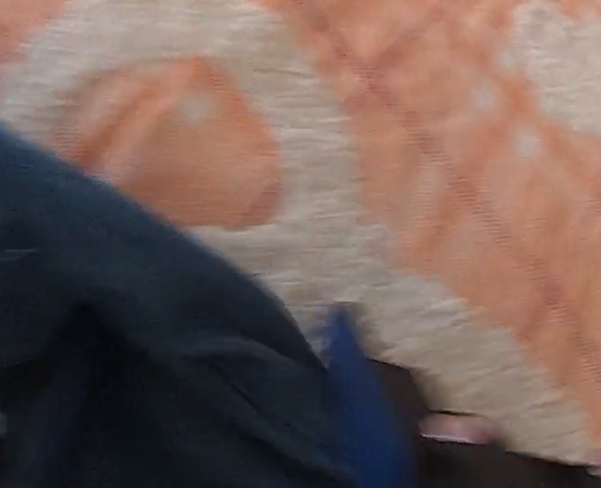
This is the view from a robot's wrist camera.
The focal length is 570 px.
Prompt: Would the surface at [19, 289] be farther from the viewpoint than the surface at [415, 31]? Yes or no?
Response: No.

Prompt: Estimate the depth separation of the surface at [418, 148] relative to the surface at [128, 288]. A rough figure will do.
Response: 5cm.

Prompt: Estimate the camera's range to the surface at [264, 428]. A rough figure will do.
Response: 11cm.

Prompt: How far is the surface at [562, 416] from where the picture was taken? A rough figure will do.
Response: 14cm.

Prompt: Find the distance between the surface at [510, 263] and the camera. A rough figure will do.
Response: 15cm.

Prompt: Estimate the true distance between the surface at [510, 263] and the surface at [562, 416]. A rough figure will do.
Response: 4cm.

